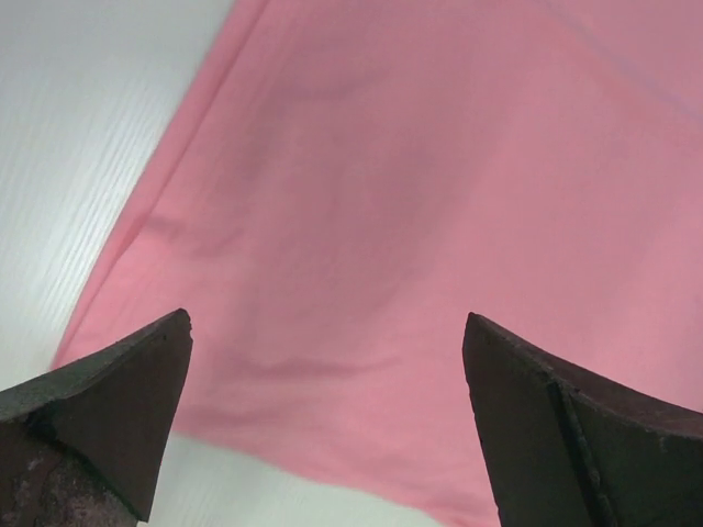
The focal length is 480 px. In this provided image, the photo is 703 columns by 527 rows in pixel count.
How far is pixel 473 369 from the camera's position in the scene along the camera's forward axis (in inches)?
5.50

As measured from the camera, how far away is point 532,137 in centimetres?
31.2

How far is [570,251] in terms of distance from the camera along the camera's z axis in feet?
1.12

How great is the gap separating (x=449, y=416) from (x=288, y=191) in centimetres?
20.4

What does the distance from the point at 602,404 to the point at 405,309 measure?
9.28 inches

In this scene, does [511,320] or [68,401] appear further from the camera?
[511,320]

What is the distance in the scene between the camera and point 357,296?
307 millimetres

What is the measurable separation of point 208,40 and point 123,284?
0.468 ft

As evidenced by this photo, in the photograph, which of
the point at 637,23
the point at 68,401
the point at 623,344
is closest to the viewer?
the point at 68,401

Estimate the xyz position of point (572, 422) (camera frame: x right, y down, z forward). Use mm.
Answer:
(39, 28, 85)

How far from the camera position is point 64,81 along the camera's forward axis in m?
0.23

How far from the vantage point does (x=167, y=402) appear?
126 millimetres

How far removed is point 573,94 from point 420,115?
0.11m

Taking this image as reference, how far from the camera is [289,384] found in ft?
1.02

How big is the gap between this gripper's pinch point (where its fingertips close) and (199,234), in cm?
14.9

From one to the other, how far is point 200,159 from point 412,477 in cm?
27.3

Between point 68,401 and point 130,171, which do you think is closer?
point 68,401

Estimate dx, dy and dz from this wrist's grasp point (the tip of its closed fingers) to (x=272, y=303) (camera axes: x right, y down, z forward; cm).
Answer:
(-4.1, 0.6, 14.4)

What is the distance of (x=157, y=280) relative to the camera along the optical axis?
10.64 inches

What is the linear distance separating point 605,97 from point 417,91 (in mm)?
133

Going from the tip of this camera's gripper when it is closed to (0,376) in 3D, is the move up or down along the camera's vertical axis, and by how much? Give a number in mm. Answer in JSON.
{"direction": "down", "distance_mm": 46}

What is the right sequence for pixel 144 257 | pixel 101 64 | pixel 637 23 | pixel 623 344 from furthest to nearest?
pixel 623 344 > pixel 637 23 > pixel 144 257 > pixel 101 64

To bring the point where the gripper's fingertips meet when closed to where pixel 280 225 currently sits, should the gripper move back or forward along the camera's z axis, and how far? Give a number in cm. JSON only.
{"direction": "forward", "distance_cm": 13.3}

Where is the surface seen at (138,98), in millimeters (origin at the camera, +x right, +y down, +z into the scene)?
(-112, -87, 244)

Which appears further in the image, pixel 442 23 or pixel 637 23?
pixel 637 23

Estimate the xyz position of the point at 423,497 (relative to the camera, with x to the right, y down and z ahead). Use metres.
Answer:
(0.055, 0.181, 0.367)

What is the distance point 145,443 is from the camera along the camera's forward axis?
109 mm
